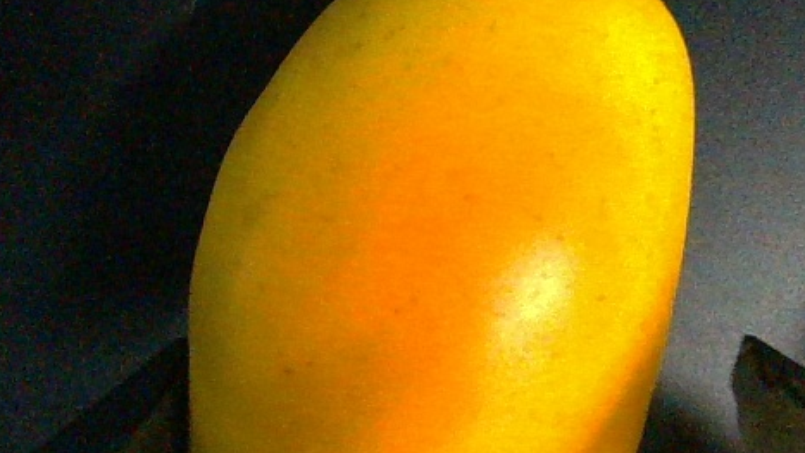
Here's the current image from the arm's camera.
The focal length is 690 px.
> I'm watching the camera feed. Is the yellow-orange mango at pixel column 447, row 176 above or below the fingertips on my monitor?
Above
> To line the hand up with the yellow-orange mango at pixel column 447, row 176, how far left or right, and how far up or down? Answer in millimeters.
Left by 3 millimetres, up by 39 millimetres
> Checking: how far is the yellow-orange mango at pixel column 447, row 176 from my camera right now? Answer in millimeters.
About 66 millimetres
